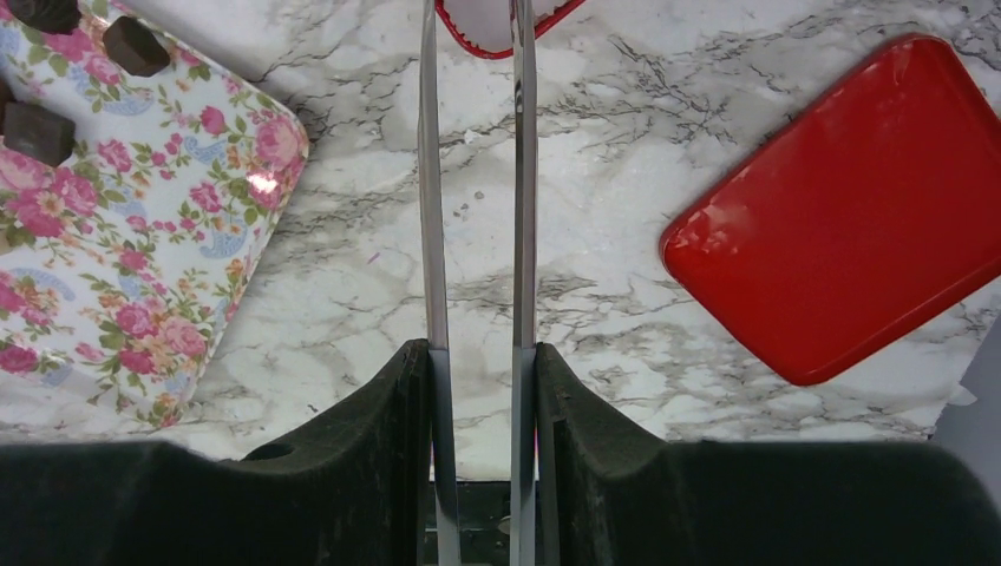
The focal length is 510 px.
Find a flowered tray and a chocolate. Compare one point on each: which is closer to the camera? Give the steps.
Flowered tray: at (137, 224), depth ≈ 32.7 cm
Chocolate: at (133, 47), depth ≈ 25.6 cm
Depths: 25.6 < 32.7
Answer: chocolate
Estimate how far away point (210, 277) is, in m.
0.35
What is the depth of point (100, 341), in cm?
37.7
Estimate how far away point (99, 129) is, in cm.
29.5
